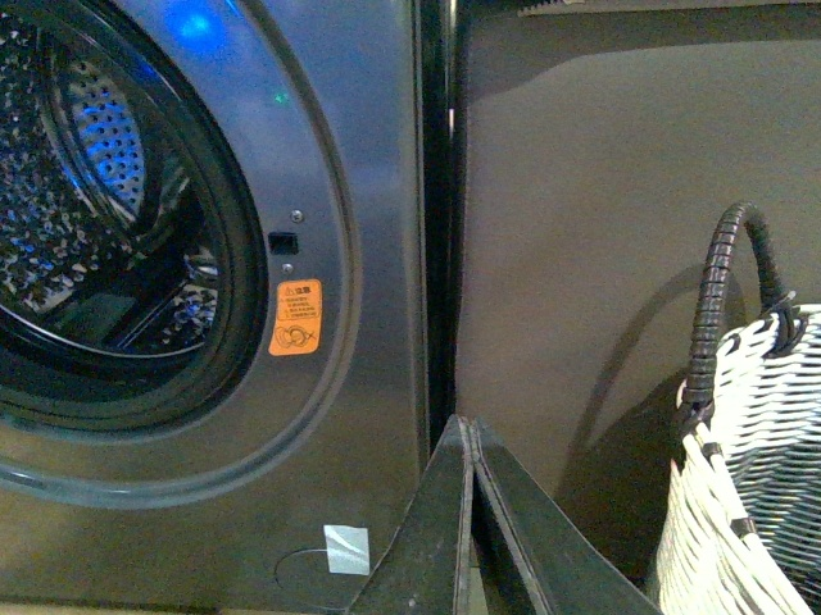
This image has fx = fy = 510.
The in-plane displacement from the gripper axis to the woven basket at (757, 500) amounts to 0.280 m to the right and 0.276 m down.
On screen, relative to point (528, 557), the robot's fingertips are higher.
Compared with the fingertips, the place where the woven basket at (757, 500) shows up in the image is lower.
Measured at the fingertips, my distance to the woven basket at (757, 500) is 0.446 m.
